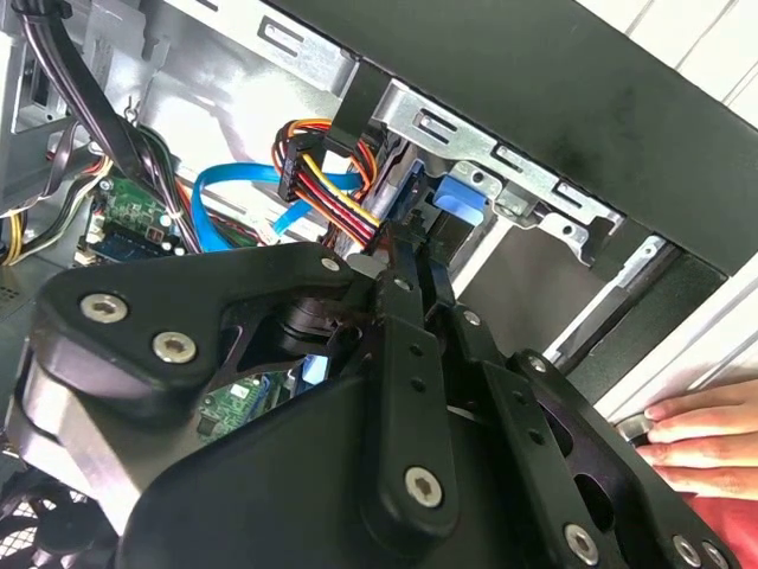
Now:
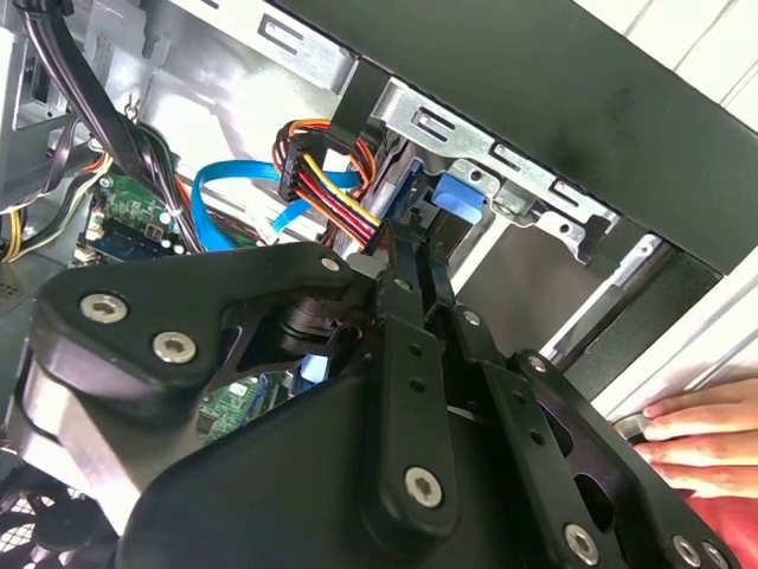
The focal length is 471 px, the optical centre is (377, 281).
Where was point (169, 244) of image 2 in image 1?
[170, 247]
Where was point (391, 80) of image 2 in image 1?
[392, 81]
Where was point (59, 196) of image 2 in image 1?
[60, 199]
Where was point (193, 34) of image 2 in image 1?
[192, 37]
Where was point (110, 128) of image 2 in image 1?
[110, 131]
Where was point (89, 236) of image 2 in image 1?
[89, 239]
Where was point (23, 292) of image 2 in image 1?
[23, 295]
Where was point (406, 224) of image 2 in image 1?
[407, 225]
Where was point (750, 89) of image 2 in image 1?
[751, 89]
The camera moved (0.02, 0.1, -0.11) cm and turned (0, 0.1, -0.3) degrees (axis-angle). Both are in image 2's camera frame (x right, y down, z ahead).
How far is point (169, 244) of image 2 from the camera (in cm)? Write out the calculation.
Same point in image 1: (170, 247)
Lens distortion: small
Corrected for the turn = (170, 247) rotated by (0, -0.1, 0.3) degrees = (169, 246)
Shift in y = 246 - 244 = 2 px, too small to triangulate
Depth ≈ 31.7 cm
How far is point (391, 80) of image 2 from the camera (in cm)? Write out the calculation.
Same point in image 1: (392, 81)
Lens distortion: small
Corrected for the turn = (392, 81) rotated by (0, -0.1, 0.3) degrees = (392, 81)
Shift in x = 392 - 391 = 1 px, too small to triangulate
Depth ≈ 12.8 cm
